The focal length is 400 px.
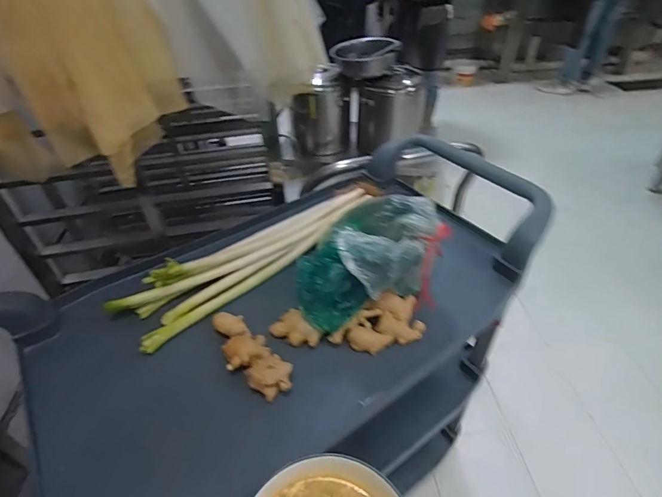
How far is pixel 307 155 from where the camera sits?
2.501 m

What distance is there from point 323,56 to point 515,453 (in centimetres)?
131.4

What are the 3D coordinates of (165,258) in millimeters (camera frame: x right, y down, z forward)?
(-339, 20, 814)

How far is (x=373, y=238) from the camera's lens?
2.195ft

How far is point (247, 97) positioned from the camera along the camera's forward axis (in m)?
0.820

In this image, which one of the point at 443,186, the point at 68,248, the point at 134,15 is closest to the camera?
the point at 134,15

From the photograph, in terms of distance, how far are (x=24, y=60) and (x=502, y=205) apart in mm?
1547

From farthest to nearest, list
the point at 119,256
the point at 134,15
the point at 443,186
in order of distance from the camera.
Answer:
the point at 443,186 > the point at 119,256 > the point at 134,15

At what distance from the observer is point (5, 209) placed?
0.847 metres

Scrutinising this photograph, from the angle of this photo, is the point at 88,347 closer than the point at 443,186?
Yes

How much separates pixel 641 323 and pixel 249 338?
1894 millimetres

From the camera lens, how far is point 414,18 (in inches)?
95.09

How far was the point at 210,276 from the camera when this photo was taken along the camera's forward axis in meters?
0.764

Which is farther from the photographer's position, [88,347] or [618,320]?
[618,320]

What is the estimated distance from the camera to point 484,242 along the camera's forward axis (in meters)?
0.780

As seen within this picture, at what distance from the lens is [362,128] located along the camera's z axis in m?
2.463

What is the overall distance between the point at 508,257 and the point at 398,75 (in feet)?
5.830

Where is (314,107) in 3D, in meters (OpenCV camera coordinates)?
(-0.092, -0.791, 2.224)

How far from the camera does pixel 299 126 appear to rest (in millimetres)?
2420

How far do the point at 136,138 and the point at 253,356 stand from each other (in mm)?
423

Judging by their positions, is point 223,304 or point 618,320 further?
point 618,320

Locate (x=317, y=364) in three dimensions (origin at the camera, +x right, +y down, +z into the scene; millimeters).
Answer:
(-22, 192, 660)

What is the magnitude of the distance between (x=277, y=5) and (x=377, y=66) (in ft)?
5.404
